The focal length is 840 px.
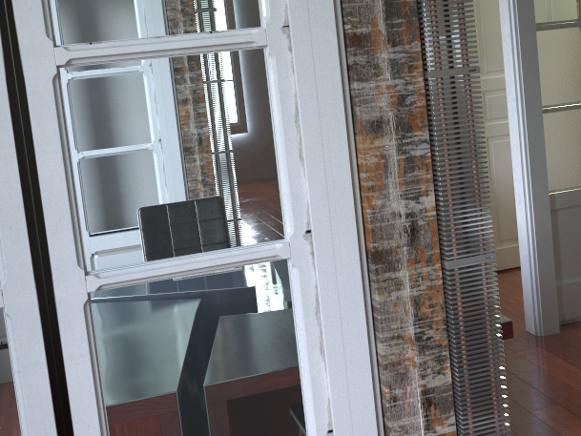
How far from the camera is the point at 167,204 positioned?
1.67m

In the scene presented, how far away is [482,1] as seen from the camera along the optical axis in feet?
17.7

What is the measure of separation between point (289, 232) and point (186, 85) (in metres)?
0.36

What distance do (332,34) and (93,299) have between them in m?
0.70

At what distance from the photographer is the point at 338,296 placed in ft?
5.76

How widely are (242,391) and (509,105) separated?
2.94m

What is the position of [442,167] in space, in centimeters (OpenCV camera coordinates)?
(31, -10, 173)

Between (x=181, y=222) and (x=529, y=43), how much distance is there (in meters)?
2.98

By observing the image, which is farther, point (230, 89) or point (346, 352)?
point (346, 352)

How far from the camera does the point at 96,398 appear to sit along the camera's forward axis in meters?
1.68

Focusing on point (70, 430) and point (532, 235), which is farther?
point (532, 235)

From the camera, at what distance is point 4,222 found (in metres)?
1.59

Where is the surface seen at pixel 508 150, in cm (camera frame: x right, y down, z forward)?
(146, -45, 558)

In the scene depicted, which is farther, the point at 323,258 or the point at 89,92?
the point at 323,258

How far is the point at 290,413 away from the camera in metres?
1.80

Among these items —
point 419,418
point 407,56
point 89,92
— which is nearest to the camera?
point 89,92

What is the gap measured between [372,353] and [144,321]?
481 millimetres

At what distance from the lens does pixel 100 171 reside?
1.63 metres

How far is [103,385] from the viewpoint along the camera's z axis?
1.69 meters

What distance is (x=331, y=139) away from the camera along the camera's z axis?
1704mm

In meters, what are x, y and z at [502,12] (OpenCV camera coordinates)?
(1.08, -1.04, 4.18)

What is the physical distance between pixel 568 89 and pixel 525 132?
0.39 m

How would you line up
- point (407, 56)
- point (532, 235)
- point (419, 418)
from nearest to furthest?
point (407, 56) → point (419, 418) → point (532, 235)
